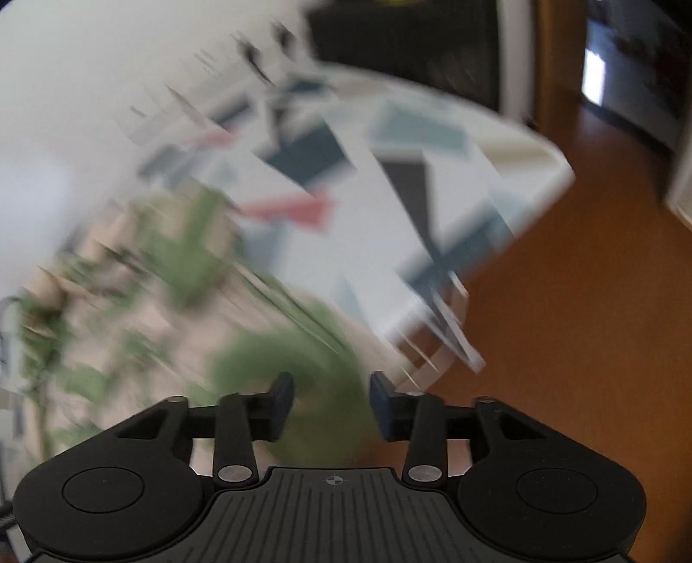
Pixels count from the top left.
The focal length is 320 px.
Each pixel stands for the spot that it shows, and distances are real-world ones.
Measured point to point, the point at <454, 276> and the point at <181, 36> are 67.2 centimeters apart.
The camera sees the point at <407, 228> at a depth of 26.4 centimeters.
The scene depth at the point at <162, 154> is 54.2 centimeters.
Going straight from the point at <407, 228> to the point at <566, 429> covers 88.2 centimeters.
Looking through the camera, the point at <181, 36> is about 44.3 centimeters away.
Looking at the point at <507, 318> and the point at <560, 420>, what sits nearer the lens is the point at <560, 420>.
